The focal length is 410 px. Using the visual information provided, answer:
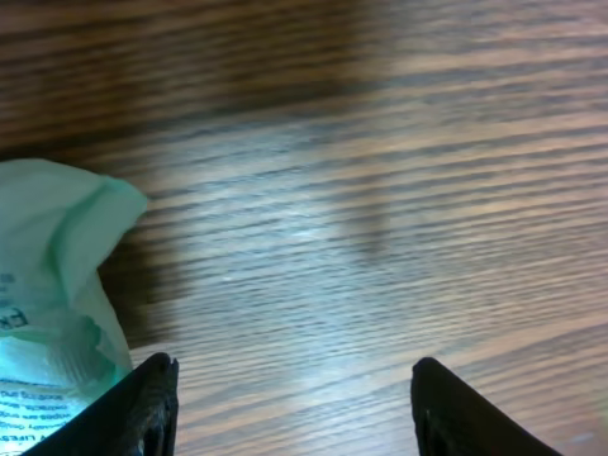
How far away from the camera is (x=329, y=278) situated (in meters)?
0.110

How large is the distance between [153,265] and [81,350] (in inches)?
1.01

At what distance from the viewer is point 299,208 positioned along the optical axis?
0.314 ft

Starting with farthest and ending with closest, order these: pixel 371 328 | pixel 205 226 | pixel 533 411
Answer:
pixel 533 411
pixel 371 328
pixel 205 226

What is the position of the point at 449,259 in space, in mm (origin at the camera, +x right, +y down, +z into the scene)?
(40, 8, 112)

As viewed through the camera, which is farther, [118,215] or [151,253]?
[151,253]

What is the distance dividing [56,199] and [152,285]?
0.039m

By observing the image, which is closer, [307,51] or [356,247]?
[307,51]

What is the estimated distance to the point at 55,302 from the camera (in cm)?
7.3

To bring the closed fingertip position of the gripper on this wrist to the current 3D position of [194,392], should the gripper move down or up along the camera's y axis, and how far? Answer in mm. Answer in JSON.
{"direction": "down", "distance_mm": 18}

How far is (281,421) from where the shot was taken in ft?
0.489

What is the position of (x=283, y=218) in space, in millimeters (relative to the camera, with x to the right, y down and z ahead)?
(-5, -2, 97)

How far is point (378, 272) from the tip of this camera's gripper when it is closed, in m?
0.034

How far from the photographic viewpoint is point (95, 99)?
0.075 meters

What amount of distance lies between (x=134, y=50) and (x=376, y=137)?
4.9 centimetres

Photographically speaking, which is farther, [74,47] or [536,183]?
[536,183]

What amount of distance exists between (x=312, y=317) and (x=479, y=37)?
80 mm

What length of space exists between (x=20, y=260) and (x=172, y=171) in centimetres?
3.2

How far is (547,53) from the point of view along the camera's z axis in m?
0.081

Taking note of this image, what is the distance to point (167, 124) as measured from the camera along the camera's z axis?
3.15 inches

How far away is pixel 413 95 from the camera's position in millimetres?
83

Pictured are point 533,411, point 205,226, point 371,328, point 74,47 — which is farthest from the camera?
point 533,411

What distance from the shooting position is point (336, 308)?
0.385ft

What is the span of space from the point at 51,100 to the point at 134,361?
3.00 inches

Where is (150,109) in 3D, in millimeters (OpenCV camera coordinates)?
(-29, -22, 78)

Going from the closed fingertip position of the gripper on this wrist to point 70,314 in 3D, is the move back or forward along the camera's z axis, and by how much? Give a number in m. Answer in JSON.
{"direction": "back", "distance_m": 0.019}

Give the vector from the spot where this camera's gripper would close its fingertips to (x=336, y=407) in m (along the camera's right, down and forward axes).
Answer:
(0.012, 0.030, 0.053)
